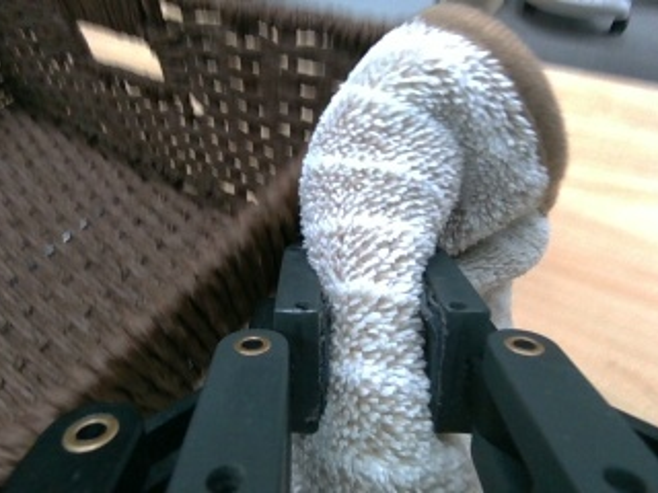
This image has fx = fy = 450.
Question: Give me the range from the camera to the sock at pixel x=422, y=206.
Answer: 3.4 inches

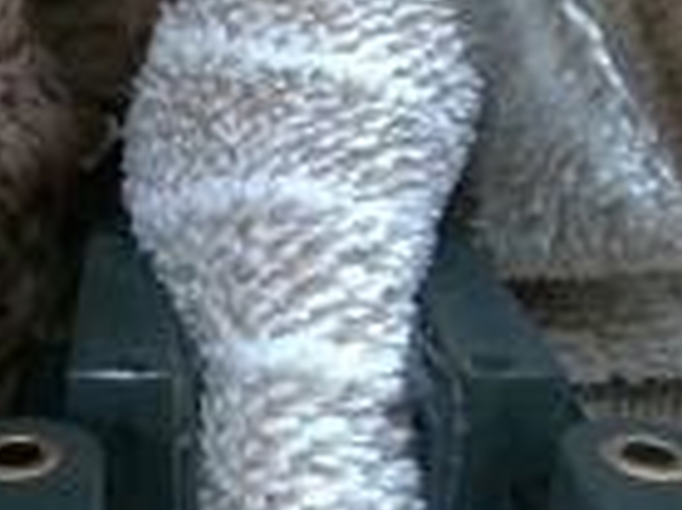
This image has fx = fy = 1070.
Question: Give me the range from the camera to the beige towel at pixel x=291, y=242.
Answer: 3.2 inches

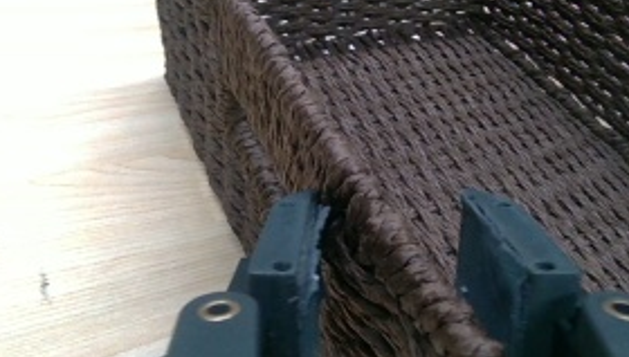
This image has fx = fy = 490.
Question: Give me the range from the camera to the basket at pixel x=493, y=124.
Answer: 11.7 inches

